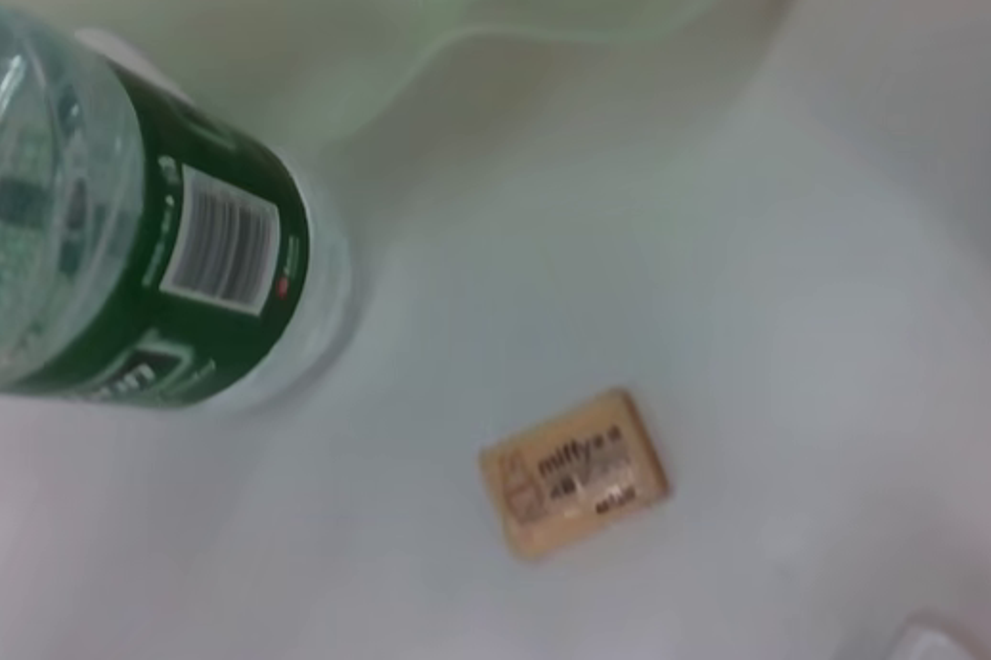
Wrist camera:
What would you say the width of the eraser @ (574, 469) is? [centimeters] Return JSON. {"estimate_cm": 2.2}
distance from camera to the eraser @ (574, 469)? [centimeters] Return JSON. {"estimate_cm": 22.1}
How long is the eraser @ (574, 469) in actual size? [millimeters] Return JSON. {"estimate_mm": 32}
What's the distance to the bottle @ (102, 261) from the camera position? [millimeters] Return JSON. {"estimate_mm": 172}
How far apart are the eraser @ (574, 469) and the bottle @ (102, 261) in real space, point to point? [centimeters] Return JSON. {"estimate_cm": 9.6}
